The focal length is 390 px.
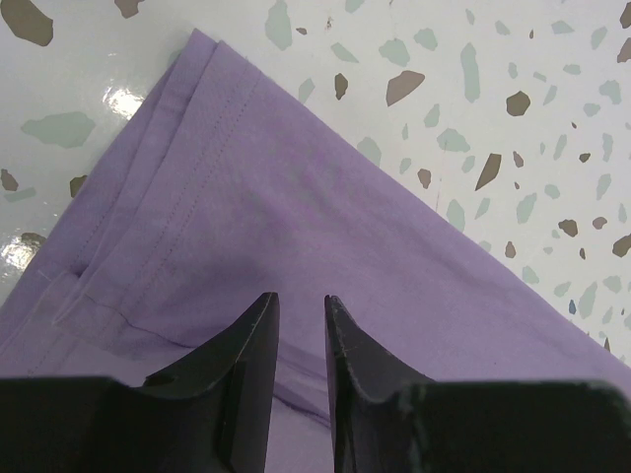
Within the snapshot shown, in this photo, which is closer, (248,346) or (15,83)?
(248,346)

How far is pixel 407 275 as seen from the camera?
0.707ft

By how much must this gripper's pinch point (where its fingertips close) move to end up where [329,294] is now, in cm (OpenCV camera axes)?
(1.2, 0.4, 5.1)

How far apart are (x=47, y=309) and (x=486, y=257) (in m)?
0.223

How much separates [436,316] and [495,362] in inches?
2.21

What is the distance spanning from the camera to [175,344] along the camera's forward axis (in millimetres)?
171

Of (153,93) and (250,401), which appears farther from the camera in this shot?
(153,93)

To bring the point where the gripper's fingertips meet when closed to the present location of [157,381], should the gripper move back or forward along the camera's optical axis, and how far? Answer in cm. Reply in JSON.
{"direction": "back", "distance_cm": 7.8}

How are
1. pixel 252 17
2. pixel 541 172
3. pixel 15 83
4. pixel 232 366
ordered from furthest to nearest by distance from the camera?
pixel 541 172 → pixel 252 17 → pixel 15 83 → pixel 232 366

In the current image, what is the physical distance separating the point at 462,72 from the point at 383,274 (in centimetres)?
12.2

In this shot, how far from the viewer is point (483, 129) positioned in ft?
0.733

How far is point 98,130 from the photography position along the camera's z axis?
0.520ft

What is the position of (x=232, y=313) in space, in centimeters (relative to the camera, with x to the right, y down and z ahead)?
(-4.2, 3.5, 18.0)

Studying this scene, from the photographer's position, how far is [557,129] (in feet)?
0.797

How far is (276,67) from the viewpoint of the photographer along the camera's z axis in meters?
0.181

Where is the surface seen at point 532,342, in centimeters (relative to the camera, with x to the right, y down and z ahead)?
(13.8, 6.7, 24.8)

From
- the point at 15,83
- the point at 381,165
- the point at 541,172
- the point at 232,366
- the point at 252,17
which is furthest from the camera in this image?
the point at 541,172

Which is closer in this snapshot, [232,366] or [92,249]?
[232,366]

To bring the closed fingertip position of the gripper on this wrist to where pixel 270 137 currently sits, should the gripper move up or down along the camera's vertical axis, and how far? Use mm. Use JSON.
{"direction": "up", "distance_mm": 71}

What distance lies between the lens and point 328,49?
0.616ft

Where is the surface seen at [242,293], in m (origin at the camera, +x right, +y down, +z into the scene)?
(-0.038, 0.025, 0.182)

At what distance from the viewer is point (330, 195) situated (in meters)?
0.193

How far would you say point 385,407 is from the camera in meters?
0.043

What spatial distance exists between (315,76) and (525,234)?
16.2 cm

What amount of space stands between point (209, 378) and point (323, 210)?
0.130 m

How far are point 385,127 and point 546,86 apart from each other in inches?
4.61

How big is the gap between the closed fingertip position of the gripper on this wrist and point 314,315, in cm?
5.0
